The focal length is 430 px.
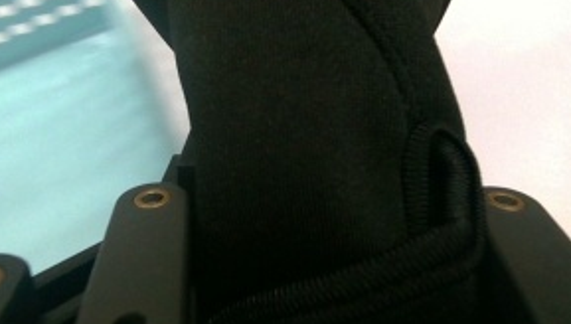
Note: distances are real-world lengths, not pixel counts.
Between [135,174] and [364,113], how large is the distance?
0.617ft

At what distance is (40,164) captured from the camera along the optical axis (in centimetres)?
23.8

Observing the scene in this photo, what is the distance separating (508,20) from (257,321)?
0.27 m

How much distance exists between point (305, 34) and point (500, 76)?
21.6 cm

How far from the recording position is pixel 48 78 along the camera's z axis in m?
0.26

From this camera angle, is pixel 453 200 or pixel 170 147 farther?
pixel 170 147

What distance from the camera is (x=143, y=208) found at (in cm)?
7.7

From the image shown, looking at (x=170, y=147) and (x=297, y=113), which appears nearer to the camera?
(x=297, y=113)

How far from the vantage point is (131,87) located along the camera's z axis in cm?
25.2

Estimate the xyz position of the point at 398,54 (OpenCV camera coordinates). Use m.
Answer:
(0.020, -0.019, 0.077)

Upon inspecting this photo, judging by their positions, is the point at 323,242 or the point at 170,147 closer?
the point at 323,242

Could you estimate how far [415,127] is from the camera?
77mm

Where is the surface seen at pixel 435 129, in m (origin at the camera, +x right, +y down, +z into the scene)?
(0.027, -0.006, 0.077)

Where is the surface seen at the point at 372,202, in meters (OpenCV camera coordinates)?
(0.015, 0.007, 0.073)

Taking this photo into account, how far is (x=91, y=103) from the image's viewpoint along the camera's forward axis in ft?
0.82

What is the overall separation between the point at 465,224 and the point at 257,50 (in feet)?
0.15

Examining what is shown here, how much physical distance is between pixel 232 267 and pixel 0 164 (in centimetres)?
22.4

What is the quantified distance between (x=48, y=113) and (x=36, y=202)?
0.175ft

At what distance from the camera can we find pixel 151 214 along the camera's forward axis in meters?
0.07

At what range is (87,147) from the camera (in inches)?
9.48

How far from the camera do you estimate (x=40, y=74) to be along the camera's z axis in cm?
25.7
